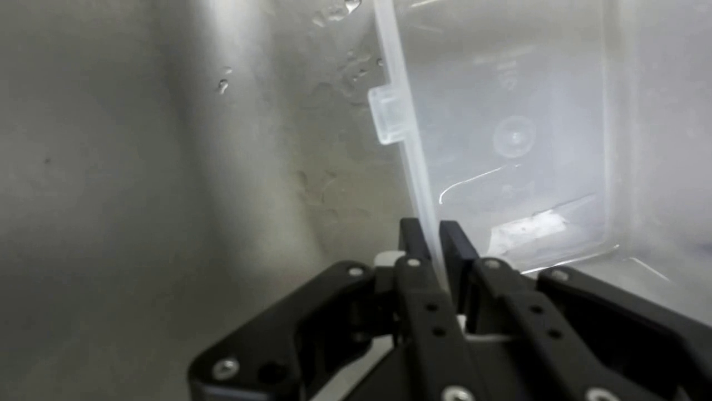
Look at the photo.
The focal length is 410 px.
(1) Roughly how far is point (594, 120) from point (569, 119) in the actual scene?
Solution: 14 mm
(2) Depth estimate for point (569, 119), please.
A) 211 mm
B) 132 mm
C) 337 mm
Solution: A
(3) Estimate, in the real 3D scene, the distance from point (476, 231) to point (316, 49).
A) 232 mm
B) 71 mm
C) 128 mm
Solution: C
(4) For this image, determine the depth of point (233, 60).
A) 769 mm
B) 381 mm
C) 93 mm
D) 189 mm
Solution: D
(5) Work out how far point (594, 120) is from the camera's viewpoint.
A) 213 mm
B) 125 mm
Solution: A
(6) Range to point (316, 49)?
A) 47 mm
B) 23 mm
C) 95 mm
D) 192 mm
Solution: D
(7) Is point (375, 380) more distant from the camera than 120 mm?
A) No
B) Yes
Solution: A
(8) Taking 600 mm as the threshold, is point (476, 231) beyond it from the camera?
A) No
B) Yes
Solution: A
